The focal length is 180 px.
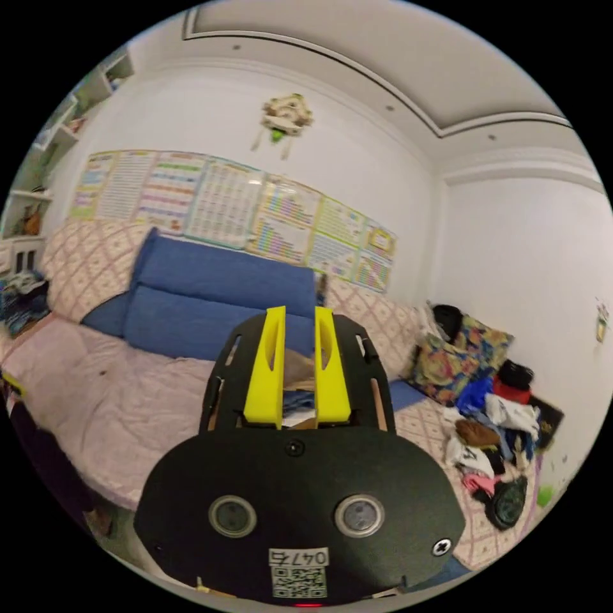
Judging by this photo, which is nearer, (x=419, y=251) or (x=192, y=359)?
(x=192, y=359)

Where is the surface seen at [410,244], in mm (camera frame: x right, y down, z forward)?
(1241, -839, 1940)

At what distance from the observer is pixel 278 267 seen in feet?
3.657

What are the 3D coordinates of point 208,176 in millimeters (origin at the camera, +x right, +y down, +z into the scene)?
(-867, -1153, 1132)

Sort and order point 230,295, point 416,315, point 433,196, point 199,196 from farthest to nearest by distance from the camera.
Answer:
point 433,196 → point 416,315 → point 199,196 → point 230,295

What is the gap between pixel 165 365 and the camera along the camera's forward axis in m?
0.709

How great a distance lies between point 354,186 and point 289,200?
29.52 inches

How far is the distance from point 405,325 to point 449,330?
45.0cm

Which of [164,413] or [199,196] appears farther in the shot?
[199,196]

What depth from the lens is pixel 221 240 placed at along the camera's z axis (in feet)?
4.229

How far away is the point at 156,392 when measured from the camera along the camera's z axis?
537 millimetres

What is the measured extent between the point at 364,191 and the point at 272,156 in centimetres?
100.2

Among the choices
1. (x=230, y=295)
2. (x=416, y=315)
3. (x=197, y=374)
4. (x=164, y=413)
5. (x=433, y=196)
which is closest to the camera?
(x=164, y=413)

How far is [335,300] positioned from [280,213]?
0.917 metres

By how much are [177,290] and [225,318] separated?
329mm

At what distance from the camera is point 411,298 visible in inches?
79.73

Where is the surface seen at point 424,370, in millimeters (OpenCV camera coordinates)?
(984, 501, 1312)

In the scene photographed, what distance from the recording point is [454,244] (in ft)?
4.959

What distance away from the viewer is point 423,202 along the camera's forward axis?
1.887 metres

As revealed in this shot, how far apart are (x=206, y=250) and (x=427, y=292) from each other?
7.247ft

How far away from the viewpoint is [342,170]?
4.967ft

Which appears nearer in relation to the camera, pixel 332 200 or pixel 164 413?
pixel 164 413

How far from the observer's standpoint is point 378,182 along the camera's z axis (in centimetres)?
165.8
